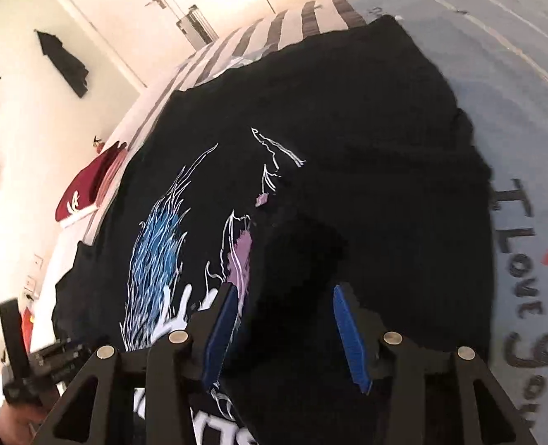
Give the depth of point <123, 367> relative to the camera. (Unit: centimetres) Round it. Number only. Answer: 6
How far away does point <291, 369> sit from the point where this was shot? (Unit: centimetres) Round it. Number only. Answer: 15
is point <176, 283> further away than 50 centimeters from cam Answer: No.
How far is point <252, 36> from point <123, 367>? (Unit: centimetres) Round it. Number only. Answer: 79
